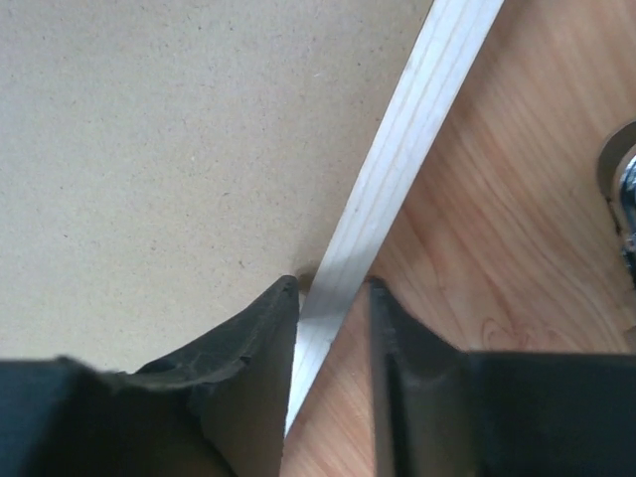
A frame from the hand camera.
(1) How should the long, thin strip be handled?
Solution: Grip it gently across its narrow width
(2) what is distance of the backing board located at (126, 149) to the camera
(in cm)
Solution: 15.7 cm
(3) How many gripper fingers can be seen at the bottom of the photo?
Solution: Two
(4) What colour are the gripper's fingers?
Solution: Black
